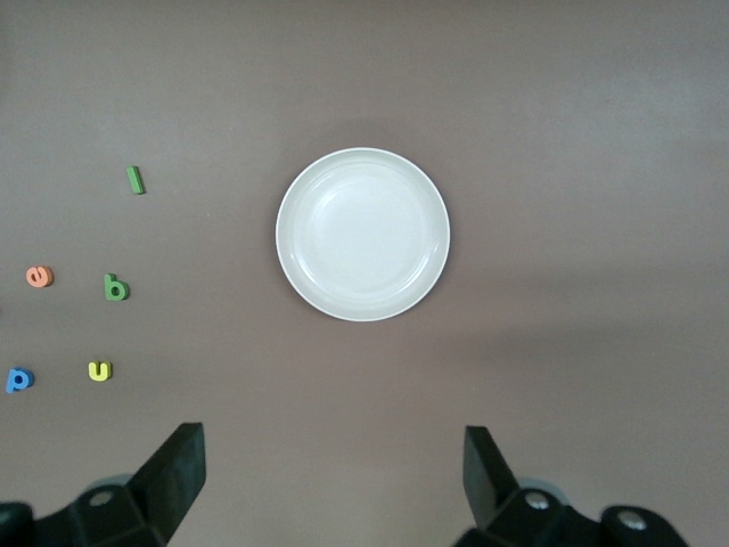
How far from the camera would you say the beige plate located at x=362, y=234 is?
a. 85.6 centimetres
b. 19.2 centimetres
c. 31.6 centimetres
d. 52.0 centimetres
d.
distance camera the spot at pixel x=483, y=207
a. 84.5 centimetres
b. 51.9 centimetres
b.
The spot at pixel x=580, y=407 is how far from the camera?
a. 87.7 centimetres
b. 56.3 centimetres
b.
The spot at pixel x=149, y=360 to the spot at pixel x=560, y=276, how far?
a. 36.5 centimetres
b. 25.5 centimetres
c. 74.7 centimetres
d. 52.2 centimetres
d.
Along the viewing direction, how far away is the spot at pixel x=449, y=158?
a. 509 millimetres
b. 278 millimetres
a.
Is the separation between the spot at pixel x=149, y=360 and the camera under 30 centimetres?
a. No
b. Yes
a.
